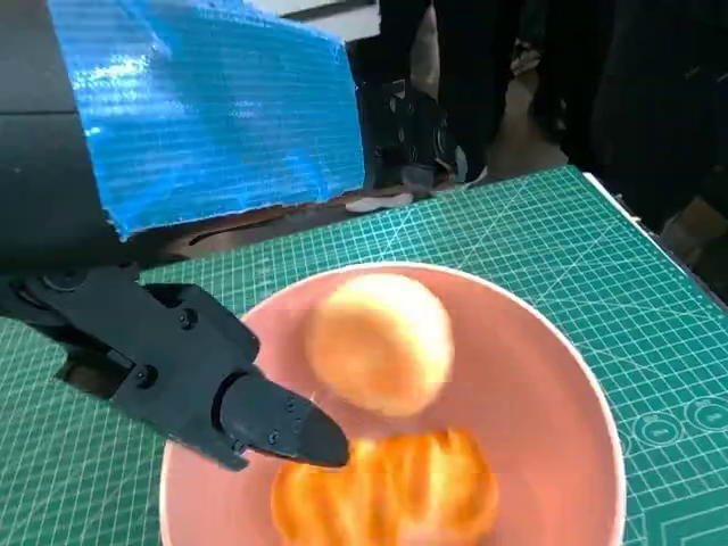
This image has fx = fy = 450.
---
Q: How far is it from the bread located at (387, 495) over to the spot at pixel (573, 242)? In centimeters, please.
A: 27.4cm
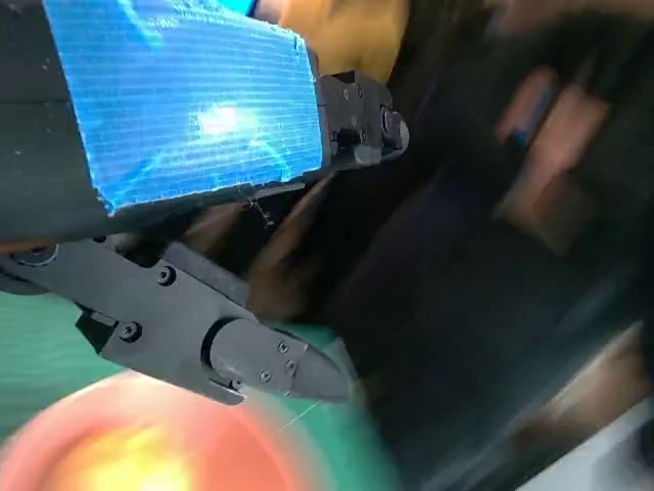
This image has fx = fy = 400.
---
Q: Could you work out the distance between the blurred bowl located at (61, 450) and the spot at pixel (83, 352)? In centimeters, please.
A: 15.1cm
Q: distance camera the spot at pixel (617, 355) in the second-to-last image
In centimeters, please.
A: 30.5cm
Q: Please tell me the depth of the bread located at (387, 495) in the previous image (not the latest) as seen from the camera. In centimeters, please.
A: 20.8cm
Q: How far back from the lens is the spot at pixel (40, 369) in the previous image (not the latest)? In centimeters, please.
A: 36.6cm
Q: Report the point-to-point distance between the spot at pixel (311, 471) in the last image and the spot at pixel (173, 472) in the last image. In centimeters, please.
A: 15.3cm
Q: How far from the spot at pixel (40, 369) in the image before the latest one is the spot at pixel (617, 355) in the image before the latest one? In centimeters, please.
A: 44.7cm
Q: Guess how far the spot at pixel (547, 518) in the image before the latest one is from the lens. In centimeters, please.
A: 20.2cm
